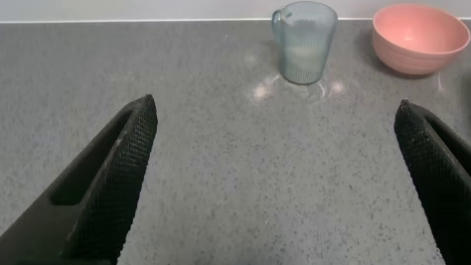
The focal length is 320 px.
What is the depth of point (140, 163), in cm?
10.5
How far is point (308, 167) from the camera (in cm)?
42.2
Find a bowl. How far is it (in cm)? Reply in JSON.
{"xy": [420, 38], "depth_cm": 55.6}
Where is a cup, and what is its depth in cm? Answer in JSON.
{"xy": [304, 42], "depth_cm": 46.2}
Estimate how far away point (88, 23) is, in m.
0.684
